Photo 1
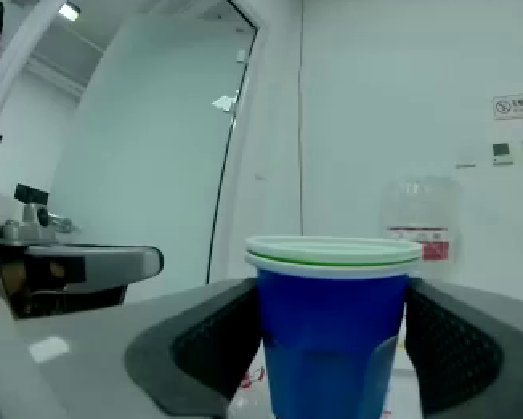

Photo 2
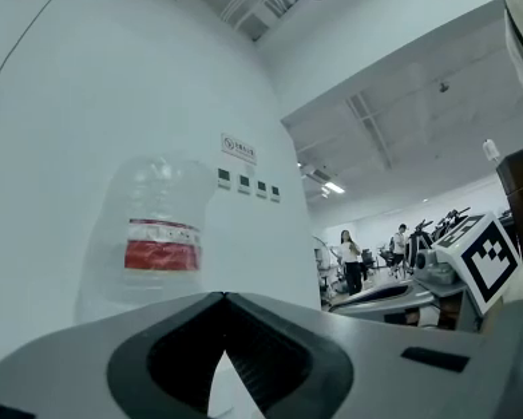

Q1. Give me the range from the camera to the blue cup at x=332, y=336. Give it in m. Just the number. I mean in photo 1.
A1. 0.087

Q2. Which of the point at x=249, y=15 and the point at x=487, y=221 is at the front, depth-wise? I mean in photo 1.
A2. point at x=487, y=221

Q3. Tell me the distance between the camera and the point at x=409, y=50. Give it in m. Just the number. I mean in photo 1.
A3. 0.906

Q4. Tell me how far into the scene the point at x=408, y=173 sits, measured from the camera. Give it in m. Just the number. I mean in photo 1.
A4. 0.882

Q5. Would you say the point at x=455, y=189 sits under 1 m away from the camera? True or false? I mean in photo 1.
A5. true

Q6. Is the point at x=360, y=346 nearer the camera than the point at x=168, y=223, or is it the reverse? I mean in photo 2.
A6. point at x=360, y=346

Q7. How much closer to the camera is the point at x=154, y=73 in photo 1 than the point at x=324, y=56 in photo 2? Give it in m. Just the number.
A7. 0.199

